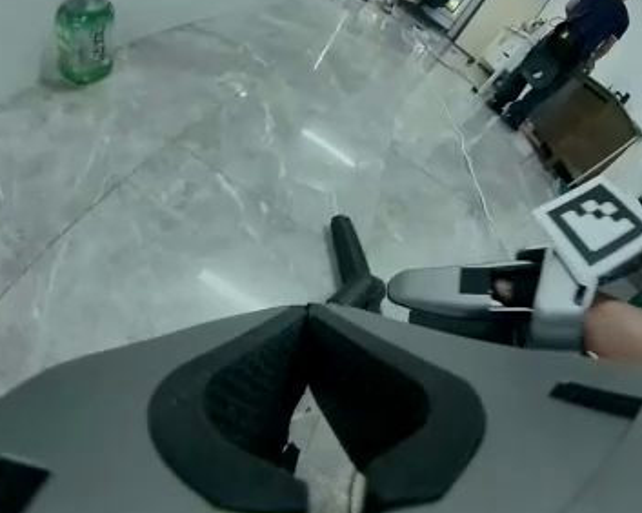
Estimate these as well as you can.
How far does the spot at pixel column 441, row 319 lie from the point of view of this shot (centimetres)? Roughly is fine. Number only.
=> 21
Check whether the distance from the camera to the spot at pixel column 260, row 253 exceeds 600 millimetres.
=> Nope.
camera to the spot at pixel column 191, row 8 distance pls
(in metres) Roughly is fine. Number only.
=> 0.50
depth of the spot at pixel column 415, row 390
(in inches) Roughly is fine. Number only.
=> 3
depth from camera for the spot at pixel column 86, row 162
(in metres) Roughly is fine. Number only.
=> 0.31
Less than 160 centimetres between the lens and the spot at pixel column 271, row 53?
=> Yep.
